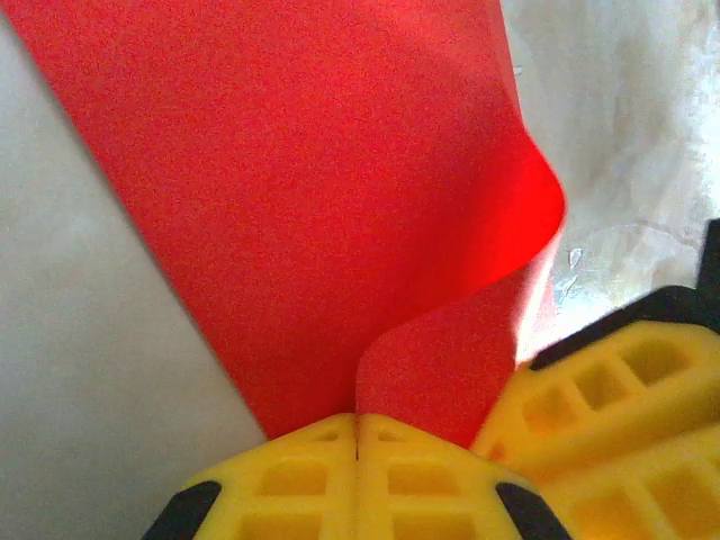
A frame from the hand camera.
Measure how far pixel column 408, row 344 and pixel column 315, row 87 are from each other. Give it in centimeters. The distance is about 5.6 centimeters.
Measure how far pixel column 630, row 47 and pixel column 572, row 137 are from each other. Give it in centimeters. The distance is about 5.4 centimeters.
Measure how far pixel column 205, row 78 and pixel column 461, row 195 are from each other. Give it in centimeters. The distance is about 6.3 centimeters.
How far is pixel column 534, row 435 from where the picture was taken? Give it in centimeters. 9.1 centimeters from the camera.
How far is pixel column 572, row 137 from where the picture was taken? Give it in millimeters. It's 140 millimeters away.
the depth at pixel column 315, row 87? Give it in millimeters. Close to 78 millimeters.
